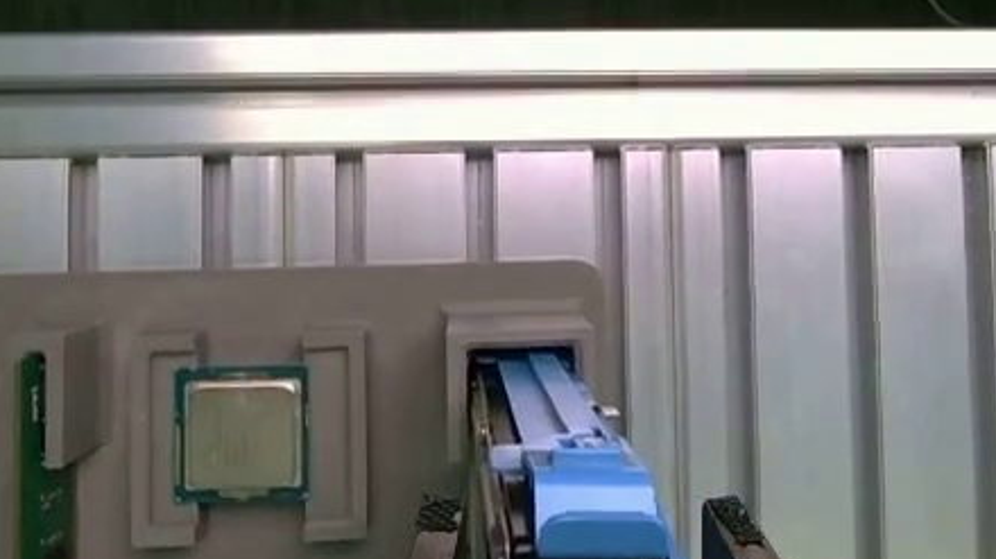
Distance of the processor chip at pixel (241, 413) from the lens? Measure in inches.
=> 9.7 inches
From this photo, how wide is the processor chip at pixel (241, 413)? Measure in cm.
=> 3.5 centimetres
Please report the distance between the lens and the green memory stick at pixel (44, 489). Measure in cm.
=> 23.6 centimetres
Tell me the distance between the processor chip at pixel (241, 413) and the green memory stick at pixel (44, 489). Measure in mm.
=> 54 millimetres
